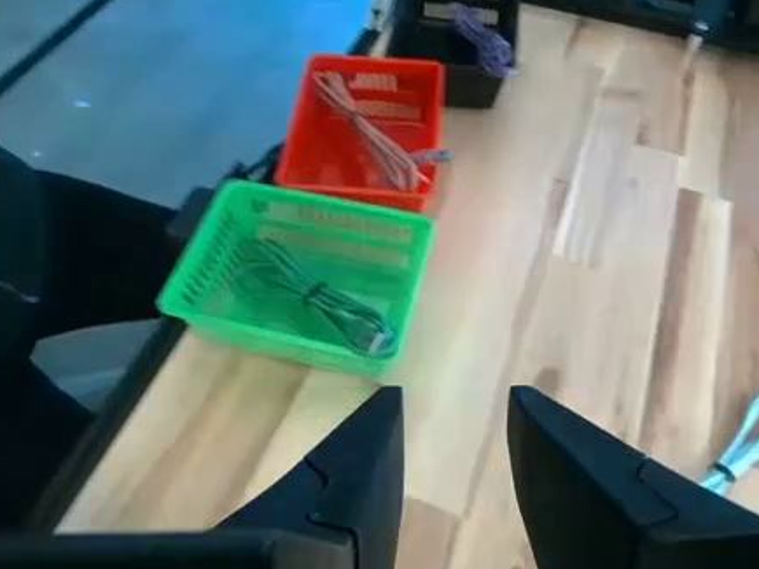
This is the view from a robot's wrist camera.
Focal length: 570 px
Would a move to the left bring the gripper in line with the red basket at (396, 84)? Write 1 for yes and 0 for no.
1
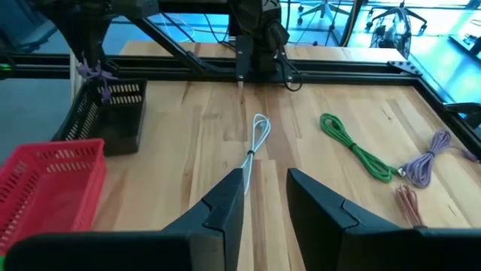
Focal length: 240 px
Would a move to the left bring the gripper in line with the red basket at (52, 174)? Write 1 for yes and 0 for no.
1
